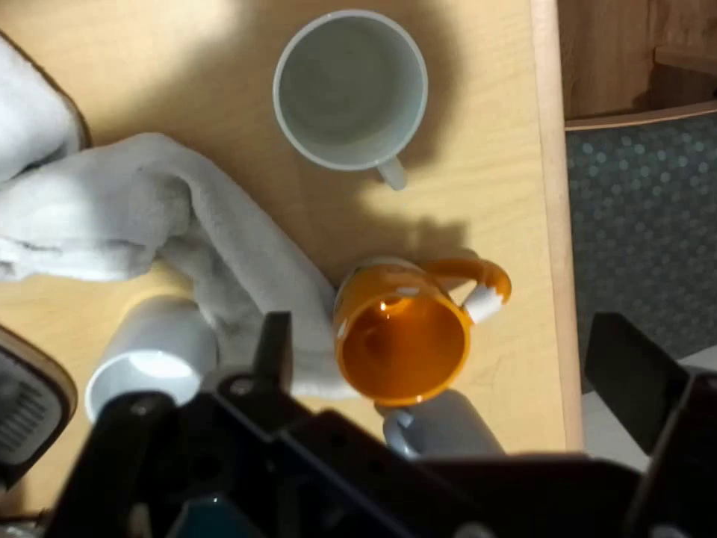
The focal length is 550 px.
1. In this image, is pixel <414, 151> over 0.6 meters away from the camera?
no
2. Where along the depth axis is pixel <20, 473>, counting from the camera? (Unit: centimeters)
42.8 centimeters
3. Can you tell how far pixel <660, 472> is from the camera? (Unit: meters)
0.084 meters
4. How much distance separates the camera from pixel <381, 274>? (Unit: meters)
0.365 meters
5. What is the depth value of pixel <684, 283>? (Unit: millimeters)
877 millimeters
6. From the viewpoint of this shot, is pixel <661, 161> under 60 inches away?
yes
